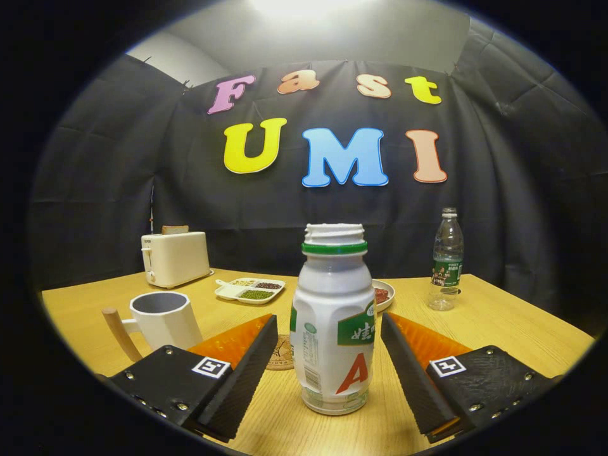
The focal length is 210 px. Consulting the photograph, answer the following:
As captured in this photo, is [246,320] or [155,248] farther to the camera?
[155,248]

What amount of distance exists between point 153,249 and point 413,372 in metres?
0.615

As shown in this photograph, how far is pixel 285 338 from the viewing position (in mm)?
270

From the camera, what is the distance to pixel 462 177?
2.045ft

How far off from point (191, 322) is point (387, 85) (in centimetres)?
111.8

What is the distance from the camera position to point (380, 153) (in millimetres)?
708

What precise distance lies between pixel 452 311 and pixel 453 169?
0.653 metres

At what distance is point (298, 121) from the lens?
2.577 ft

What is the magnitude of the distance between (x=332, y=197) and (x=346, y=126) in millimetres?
348

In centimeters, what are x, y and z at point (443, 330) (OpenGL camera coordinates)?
(21.3, -18.7, -23.3)

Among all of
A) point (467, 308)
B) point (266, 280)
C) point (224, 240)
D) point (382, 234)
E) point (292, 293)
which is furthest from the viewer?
point (224, 240)

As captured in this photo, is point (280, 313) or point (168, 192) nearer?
point (280, 313)

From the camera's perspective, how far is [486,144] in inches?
21.52

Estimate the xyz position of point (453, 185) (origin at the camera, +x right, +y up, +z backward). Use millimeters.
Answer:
(572, 198, -639)

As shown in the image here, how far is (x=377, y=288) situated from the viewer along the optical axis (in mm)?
410

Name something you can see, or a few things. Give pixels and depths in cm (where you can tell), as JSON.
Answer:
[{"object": "round coaster", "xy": [282, 353], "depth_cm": 23.1}, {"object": "white bottle", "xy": [334, 323]}, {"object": "white faceted cup", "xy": [161, 320]}, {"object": "tabletop", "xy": [491, 323], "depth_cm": 20.3}]

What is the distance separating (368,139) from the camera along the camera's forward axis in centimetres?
71.6

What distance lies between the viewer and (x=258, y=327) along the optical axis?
123 millimetres
